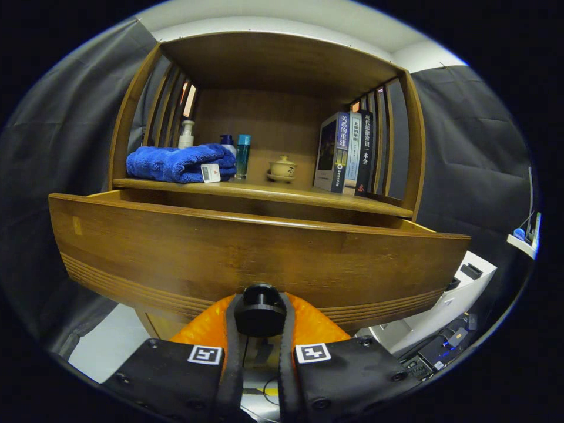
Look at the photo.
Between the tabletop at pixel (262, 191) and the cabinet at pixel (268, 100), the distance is 513 mm.
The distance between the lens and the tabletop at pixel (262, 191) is 277 mm.
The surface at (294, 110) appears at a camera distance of 590 mm.
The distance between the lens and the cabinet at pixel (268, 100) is 573 mm.
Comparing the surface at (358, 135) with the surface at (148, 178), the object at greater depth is the surface at (358, 135).
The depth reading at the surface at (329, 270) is 153 mm.
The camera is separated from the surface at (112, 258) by 132 mm.
